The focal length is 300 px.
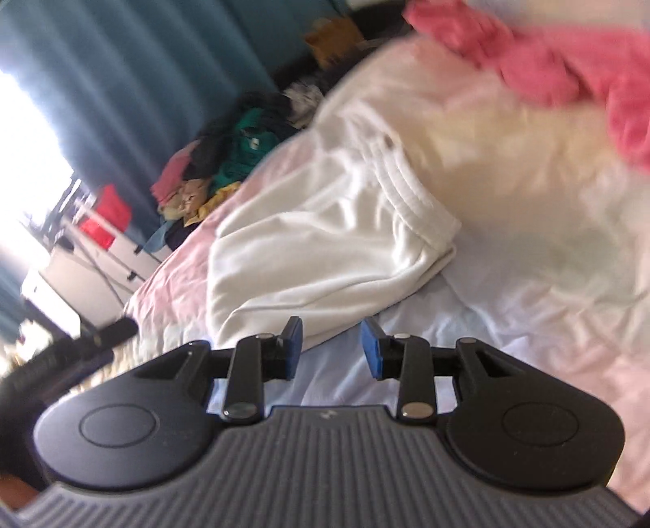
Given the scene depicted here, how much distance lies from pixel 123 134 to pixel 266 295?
149.1cm

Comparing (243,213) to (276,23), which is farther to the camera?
(276,23)

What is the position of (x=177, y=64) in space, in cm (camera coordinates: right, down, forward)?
(-79.0, -97.8, 117.8)

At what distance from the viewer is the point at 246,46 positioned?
1262 mm

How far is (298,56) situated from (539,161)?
1.564 meters

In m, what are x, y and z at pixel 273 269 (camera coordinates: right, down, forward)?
(-0.073, 0.018, 0.376)

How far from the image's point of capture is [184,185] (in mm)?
1262

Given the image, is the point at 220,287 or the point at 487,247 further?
the point at 220,287

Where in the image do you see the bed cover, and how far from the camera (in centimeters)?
(507, 325), 25.6 centimeters

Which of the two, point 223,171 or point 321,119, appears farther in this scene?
point 223,171

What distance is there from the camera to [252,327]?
12.73 inches

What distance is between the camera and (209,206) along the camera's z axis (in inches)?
45.48

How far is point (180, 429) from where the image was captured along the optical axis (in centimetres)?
4.7

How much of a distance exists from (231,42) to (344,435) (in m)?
1.737

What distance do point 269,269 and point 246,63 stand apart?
1.460 metres

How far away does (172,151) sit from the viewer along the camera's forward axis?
1403mm

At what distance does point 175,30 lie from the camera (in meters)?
1.066

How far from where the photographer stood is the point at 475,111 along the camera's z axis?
0.429 m
